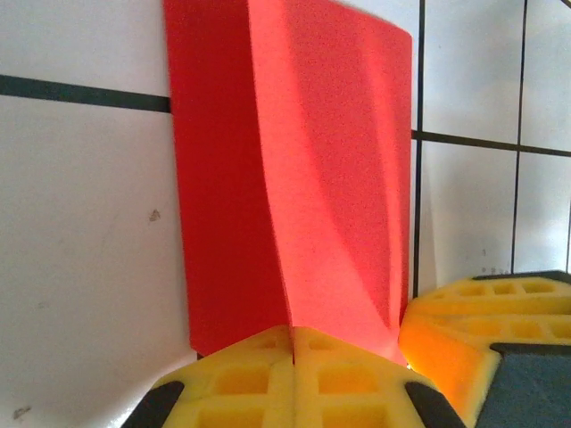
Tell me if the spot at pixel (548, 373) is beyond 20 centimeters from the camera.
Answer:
No.
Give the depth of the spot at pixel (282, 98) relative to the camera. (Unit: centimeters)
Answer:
I'd say 10.3 centimeters.
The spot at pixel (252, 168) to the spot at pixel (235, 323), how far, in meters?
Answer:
That's roughly 0.044 meters.
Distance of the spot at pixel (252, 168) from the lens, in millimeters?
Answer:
98 millimeters from the camera.
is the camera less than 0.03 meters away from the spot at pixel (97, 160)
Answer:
No.
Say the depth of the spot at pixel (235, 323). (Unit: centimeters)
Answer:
Its depth is about 10.0 centimeters.
